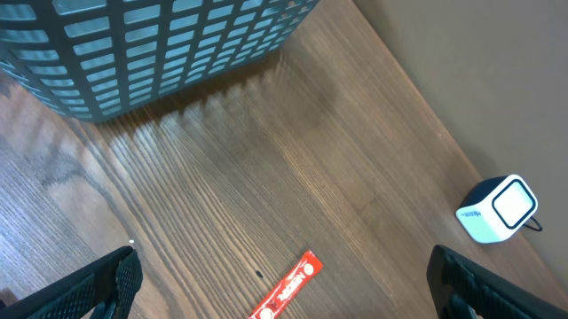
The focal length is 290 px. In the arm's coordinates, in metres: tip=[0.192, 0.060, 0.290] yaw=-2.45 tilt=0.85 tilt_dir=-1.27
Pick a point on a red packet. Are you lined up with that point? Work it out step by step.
Red packet: at (308, 266)
Where the gripper would land if lowered straight down: (186, 253)
Error right in the image ≈ 0.171 m
Error up in the image ≈ -0.016 m
Image right, in the arm's axes = (cos(yaw), sin(yaw)) = (cos(-2.45), sin(-2.45)) = (-0.770, -0.638)
Image up, in the arm's axes = (-sin(yaw), cos(yaw)) = (0.638, -0.770)
Move = error right * image right + error up * image up = 0.171 * (-0.770, -0.638) + (-0.016) * (0.638, -0.770) = (-0.142, -0.097) m
New position = tip + move = (0.192, 0.060) + (-0.142, -0.097) = (0.050, -0.037) m
Length of the move = sqrt((-0.142)^2 + (-0.097)^2) = 0.172 m
Lined up (within 0.02 m)? 0.172 >= 0.02, so no
